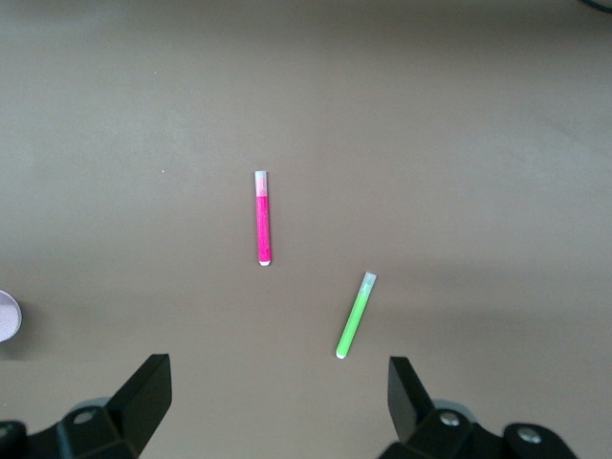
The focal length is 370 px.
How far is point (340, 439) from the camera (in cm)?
55.8
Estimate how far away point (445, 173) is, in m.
0.511
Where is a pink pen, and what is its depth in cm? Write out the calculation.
Location: (260, 176)
Edges: (260, 171), (265, 265)
Apparent span = √((265 − 260)² + (265 − 171)²) = 94 px
True span ≈ 13.1 cm
Distance from the camera = focal length × true span ÷ apparent span = 370 × 13.1 ÷ 94 = 51.6 cm
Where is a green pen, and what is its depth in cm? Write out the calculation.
Location: (354, 320)
Edges: (339, 358), (371, 273)
Apparent span = √((371 − 339)² + (358 − 273)²) = 91 px
True span ≈ 13.3 cm
Distance from the camera = focal length × true span ÷ apparent span = 370 × 13.3 ÷ 91 = 54.1 cm
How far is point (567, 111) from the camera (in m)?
0.497
